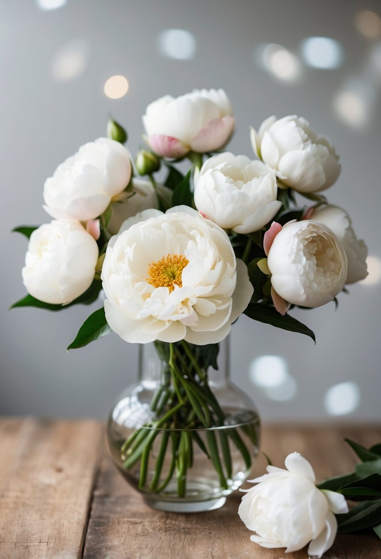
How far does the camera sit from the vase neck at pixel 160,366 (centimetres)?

roughly 76.7 centimetres

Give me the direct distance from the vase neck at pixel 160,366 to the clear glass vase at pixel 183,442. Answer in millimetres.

roughly 74 millimetres

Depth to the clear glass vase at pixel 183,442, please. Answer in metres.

roughly 0.735 metres

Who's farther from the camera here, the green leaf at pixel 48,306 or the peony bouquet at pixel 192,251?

the green leaf

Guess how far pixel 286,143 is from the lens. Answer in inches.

roughly 27.4 inches

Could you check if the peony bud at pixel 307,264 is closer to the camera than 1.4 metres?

yes

